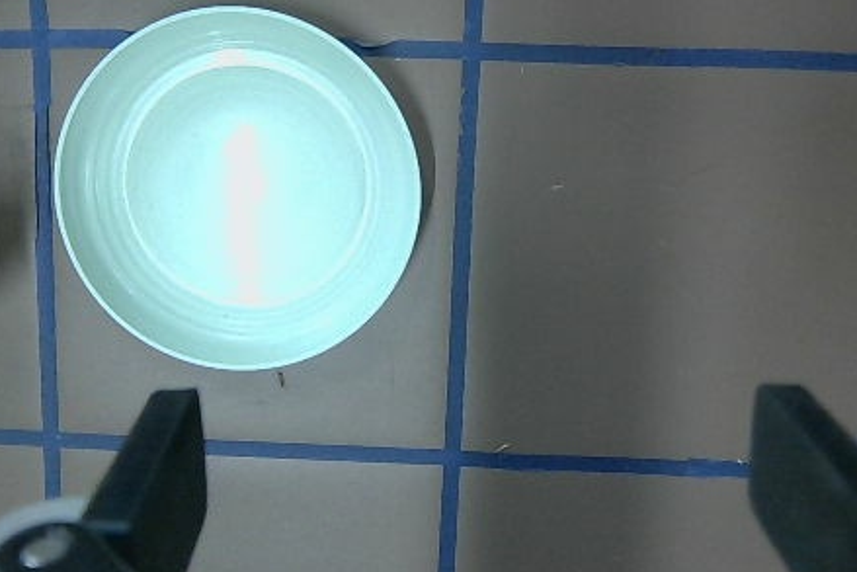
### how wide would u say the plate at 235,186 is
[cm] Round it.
20

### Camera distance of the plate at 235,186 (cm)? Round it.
51

